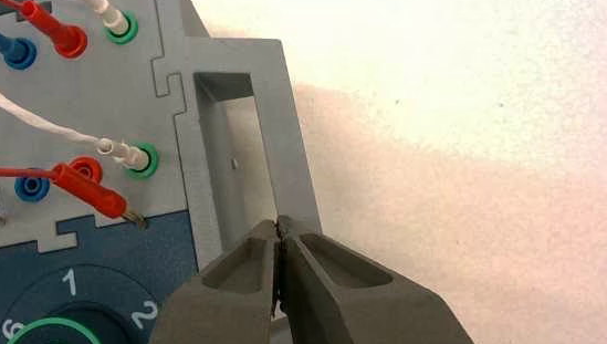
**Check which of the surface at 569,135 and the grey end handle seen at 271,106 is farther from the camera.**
That would be the surface at 569,135.

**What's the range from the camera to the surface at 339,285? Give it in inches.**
Around 3.7 inches.

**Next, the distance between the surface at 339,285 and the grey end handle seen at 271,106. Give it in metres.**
Approximately 0.099 metres.

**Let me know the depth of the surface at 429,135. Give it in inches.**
Estimated at 10.3 inches.

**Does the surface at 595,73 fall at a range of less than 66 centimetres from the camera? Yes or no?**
Yes

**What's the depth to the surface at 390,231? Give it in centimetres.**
Close to 25.6 centimetres.

